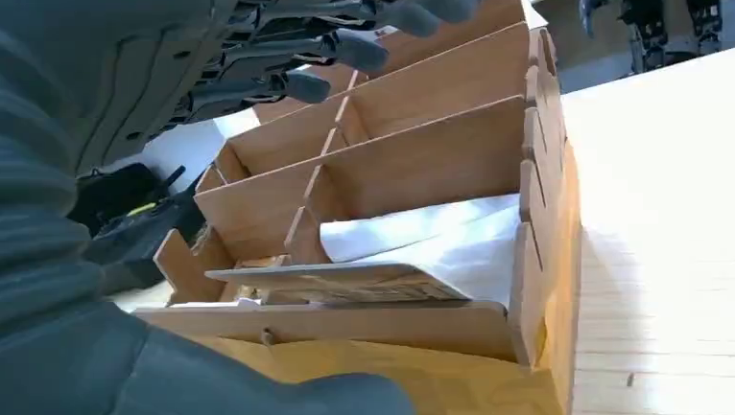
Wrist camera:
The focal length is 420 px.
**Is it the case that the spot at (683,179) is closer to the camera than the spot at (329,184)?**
no

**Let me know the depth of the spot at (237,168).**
approx. 0.281 metres

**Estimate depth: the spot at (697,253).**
approx. 0.189 metres

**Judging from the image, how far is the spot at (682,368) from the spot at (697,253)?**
approx. 0.070 metres

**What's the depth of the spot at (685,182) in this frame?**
approx. 0.241 metres

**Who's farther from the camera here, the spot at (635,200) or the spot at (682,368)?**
the spot at (635,200)

